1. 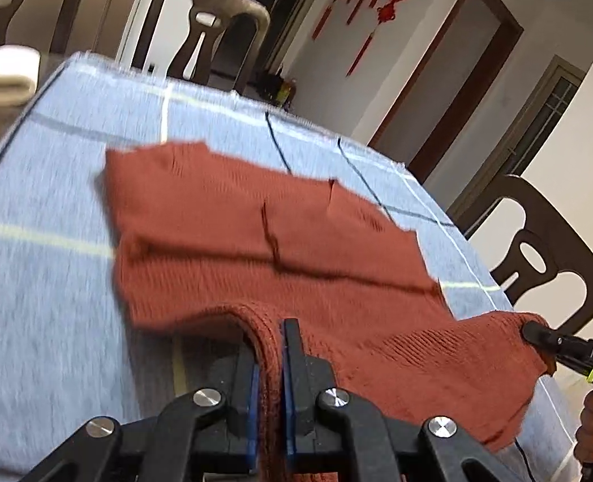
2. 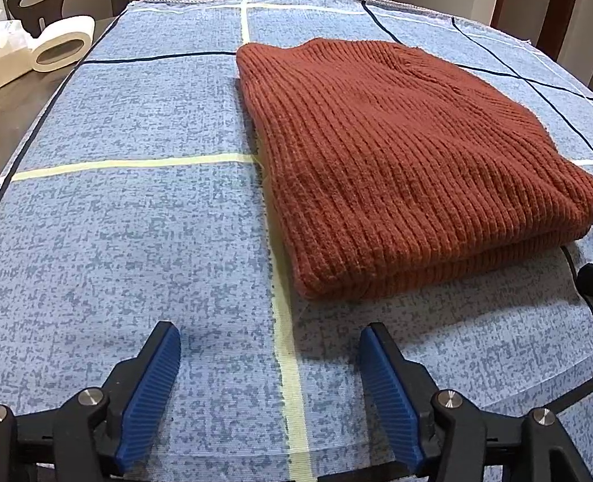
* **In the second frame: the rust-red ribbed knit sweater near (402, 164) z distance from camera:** 12.6 cm
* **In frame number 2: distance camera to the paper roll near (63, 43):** 28.1 cm
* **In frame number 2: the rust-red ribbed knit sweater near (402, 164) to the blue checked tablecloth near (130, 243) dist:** 11.7 cm
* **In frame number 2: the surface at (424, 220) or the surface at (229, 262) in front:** the surface at (424, 220)
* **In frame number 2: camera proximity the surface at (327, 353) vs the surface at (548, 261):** the surface at (327, 353)
